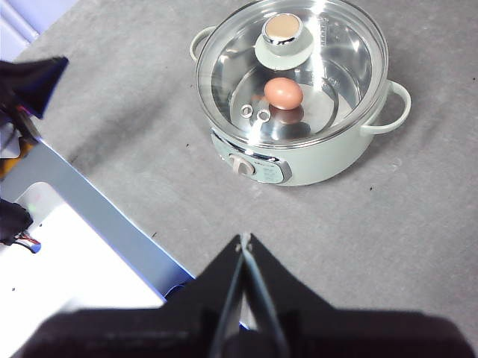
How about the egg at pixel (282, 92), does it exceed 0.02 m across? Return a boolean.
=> true
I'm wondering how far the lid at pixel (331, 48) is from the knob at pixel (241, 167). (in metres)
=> 0.215 m
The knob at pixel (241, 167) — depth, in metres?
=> 0.436 m
